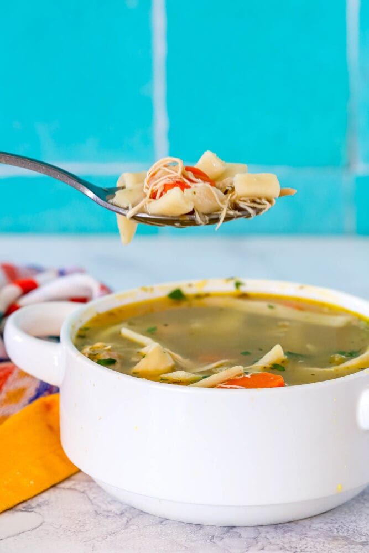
Q: Is the bowl handle at 35,347 at less than 90 centimeters from the camera? Yes or no?
A: Yes.
Q: Hey, which is nearer the camera, the carrot slice at 254,381 or pixel 1,369?
A: The carrot slice at 254,381.
Q: Is pixel 328,416 less than 30 centimeters away from where the picture was taken? Yes or no?
A: No.
Q: What's the distance to pixel 31,349 from the camera position, in cm?
A: Approx. 41.2 centimeters.
Q: Let me know the depth of pixel 98,460. Report lengths in cm.
A: Approx. 37.1 centimeters.
Q: The carrot slice at 254,381 to the bowl handle at 35,347, how far, in cm?
A: Approx. 8.9 centimeters.
